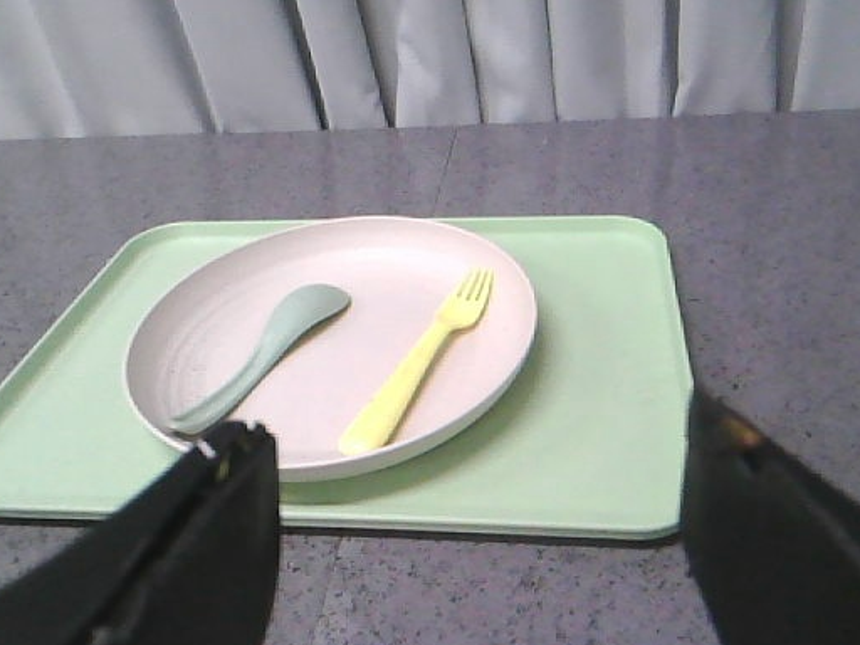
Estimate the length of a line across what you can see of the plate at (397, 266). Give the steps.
Actual span ≈ 22.0 cm
Edge pixels: (135, 409), (532, 289)
Apparent span = √((532 − 135)² + (409 − 289)²) = 415 px
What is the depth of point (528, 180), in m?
0.67
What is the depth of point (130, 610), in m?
0.07
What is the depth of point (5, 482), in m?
0.42
